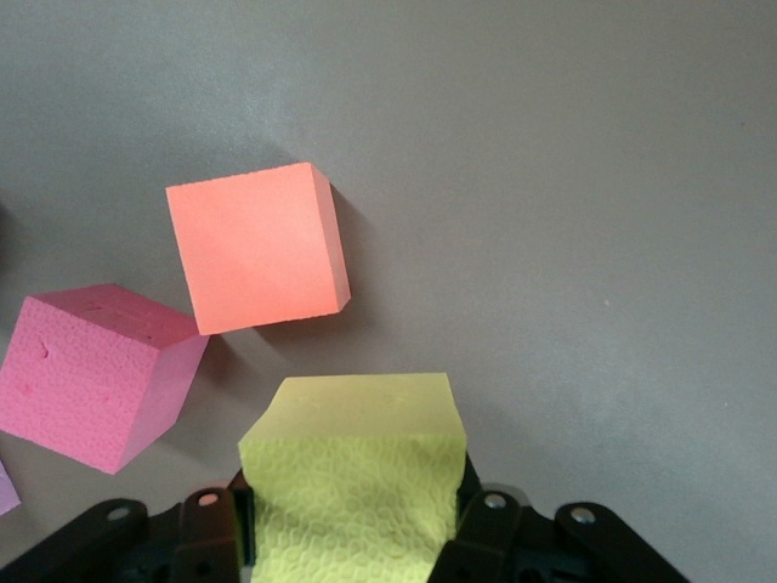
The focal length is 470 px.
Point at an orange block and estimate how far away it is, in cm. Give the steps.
Position in the image: (257, 236)
Endpoints: (245, 174), (272, 322)
Apparent size = sqrt((272 - 245)^2 + (322 - 174)^2) = 150 px
True size: about 6.1 cm
Depth = focal length * true size / apparent size = 470 * 6.1 / 150 = 19.1 cm
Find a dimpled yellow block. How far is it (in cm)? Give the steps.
Position in the image: (352, 458)
Endpoints: (249, 483), (461, 476)
Apparent size = sqrt((461 - 249)^2 + (483 - 476)^2) = 212 px
True size: about 5.7 cm
Depth = focal length * true size / apparent size = 470 * 5.7 / 212 = 12.6 cm
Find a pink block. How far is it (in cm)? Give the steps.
Position in the image: (98, 371)
Endpoints: (13, 339), (181, 407)
Apparent size = sqrt((181 - 13)^2 + (407 - 339)^2) = 181 px
True size: about 8.0 cm
Depth = focal length * true size / apparent size = 470 * 8.0 / 181 = 20.8 cm
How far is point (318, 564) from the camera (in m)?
0.124
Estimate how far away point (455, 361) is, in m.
0.255
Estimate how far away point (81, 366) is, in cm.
19.5
